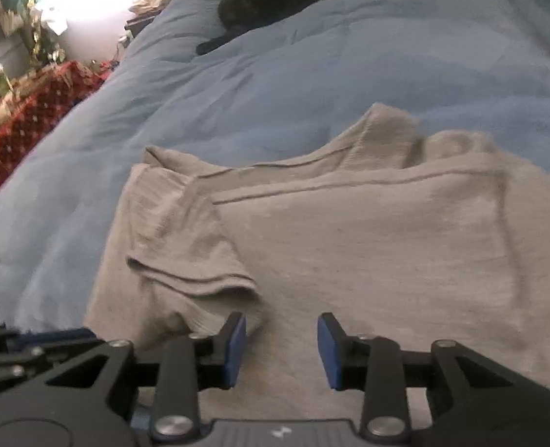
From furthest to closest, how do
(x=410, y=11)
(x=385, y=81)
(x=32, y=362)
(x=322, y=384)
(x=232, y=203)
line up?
1. (x=410, y=11)
2. (x=385, y=81)
3. (x=232, y=203)
4. (x=322, y=384)
5. (x=32, y=362)

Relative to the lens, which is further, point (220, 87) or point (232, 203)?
point (220, 87)

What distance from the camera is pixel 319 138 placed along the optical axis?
13.19 inches

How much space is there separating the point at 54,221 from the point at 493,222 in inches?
18.23

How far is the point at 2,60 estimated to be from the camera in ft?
6.18

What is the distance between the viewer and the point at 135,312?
23.6 cm

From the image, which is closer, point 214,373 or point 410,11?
point 214,373

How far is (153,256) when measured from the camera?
0.26m

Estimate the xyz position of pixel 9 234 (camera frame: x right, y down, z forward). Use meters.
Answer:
(-0.375, 0.011, 0.417)

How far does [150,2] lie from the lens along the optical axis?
58.29 inches

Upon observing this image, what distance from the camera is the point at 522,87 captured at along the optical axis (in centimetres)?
27.9

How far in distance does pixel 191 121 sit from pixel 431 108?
0.30m

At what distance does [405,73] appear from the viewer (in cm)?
36.2

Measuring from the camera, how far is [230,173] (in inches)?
12.47

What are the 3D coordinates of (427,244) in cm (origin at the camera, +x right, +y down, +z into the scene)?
(9.1, 1.2, 20.6)

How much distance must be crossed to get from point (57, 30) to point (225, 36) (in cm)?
196.1

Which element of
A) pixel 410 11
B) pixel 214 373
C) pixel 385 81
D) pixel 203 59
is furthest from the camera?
pixel 203 59

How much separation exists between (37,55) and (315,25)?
2.37 meters

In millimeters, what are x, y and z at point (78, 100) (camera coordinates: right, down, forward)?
(-829, -522, 1324)

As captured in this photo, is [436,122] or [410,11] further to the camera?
[410,11]

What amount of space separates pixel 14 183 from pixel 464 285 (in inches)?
25.97

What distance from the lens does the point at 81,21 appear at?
1.82 meters
